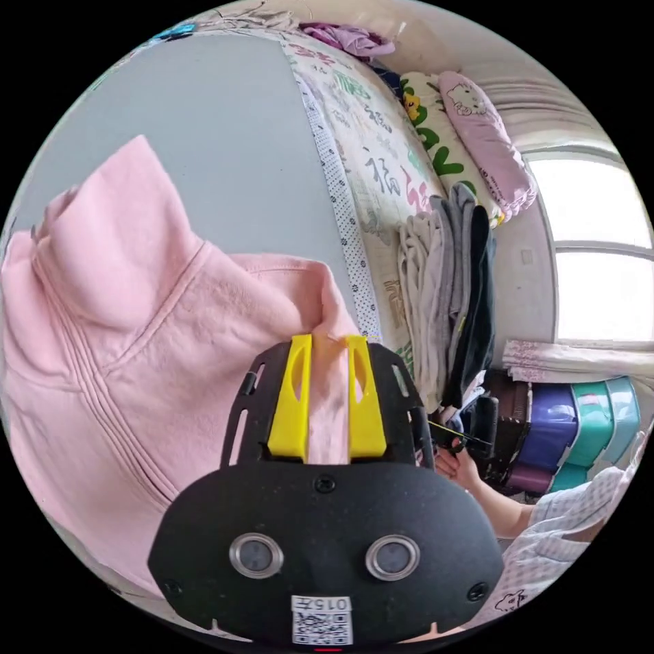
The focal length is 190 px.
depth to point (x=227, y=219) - 14cm
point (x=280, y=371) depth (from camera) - 9cm
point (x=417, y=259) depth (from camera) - 26cm
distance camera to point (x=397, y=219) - 30cm
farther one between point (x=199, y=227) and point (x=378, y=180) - point (x=378, y=180)
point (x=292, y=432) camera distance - 7cm
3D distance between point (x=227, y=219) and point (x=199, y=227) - 3cm
